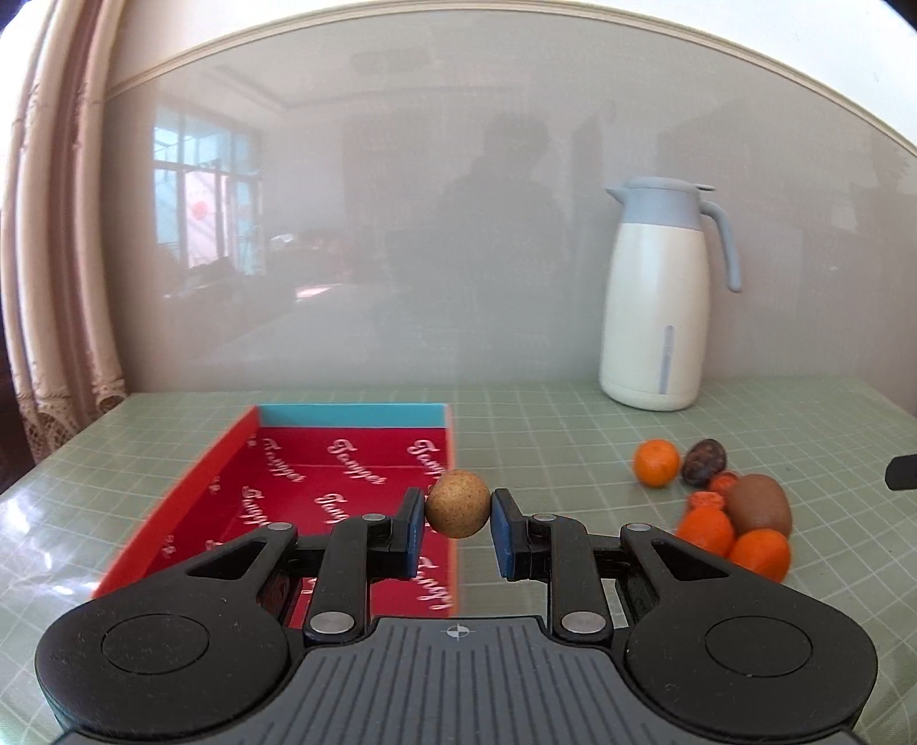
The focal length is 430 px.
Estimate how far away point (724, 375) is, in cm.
57.0
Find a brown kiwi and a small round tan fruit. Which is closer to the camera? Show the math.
Brown kiwi: pixel (759, 505), depth ≈ 22.3 cm
Small round tan fruit: pixel (457, 503), depth ≈ 13.0 cm
Comparison: 13.0 < 22.3
Closer to the camera: small round tan fruit
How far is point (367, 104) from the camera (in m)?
0.459
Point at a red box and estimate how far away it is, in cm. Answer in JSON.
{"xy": [321, 475], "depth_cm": 34.2}
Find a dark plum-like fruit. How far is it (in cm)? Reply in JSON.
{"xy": [703, 460], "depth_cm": 30.8}
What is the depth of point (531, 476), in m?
0.349
